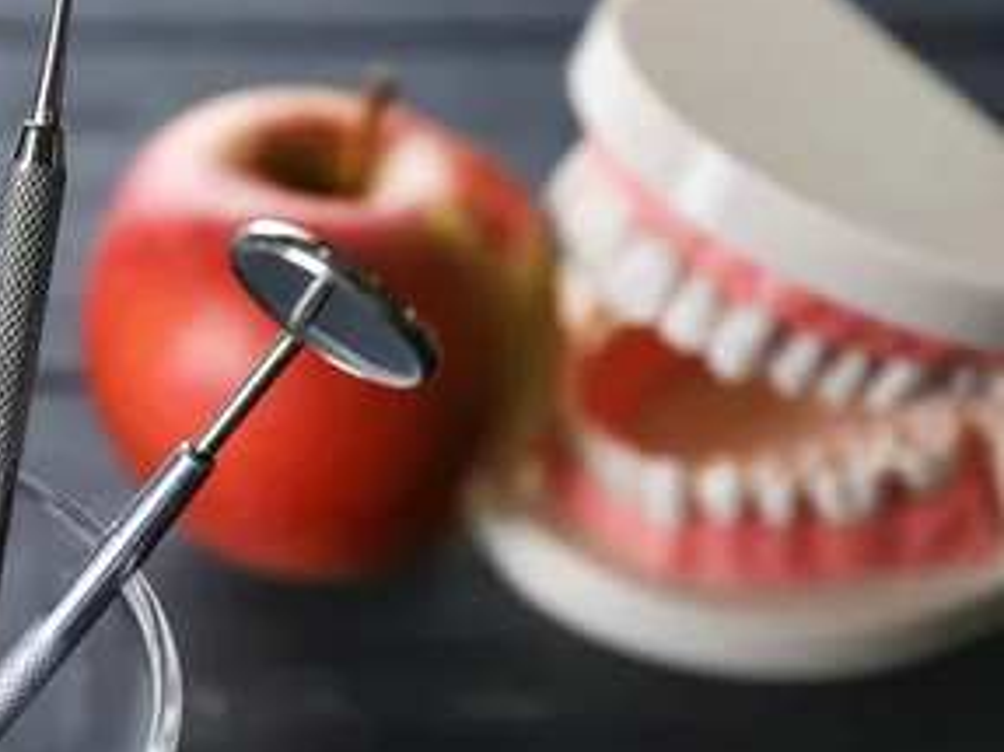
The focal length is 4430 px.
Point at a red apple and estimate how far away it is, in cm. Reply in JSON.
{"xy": [320, 417], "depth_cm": 74.9}
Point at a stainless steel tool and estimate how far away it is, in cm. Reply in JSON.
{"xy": [5, 400], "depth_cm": 54.5}
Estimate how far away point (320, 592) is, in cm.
76.5
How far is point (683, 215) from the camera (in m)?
0.767
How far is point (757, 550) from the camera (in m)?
0.774
